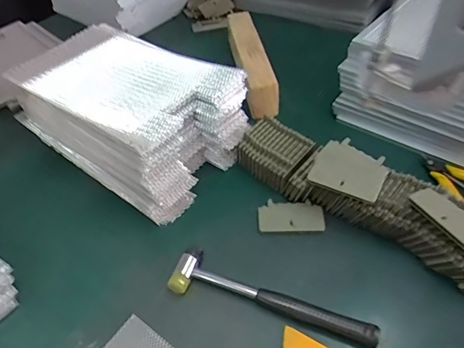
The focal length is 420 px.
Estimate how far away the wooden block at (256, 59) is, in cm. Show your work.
Edge pixels: (237, 12), (270, 117)
Actual size ≈ 21.0 cm
Size in pixels = sqrt((270 - 237)^2 + (117 - 12)^2) = 110 px
Distance = focal length * actual size / size in pixels = 420 * 21.0 / 110 = 80.2 cm
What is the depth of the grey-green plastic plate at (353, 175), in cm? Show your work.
Edge pixels: (316, 156), (383, 184)
Actual size ≈ 9.5 cm
Size in pixels = sqrt((383 - 316)^2 + (184 - 156)^2) = 73 px
Distance = focal length * actual size / size in pixels = 420 * 9.5 / 73 = 54.7 cm
